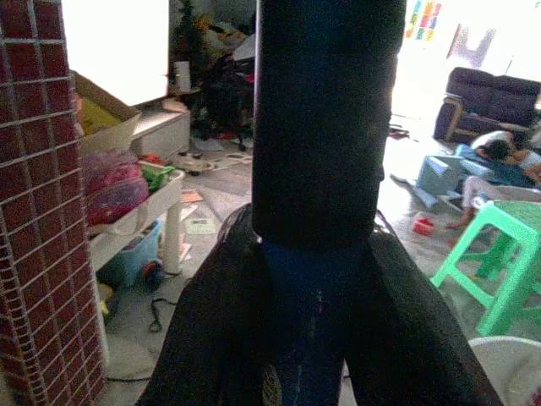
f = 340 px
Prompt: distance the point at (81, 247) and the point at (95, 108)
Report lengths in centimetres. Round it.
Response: about 58 centimetres

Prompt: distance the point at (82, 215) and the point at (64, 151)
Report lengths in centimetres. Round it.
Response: about 13 centimetres

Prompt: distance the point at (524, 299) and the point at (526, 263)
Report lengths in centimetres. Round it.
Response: about 13 centimetres

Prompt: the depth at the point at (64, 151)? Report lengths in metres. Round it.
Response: about 0.54 metres

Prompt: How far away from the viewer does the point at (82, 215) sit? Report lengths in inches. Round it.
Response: about 24 inches

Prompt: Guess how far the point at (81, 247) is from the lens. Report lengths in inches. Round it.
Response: about 25 inches

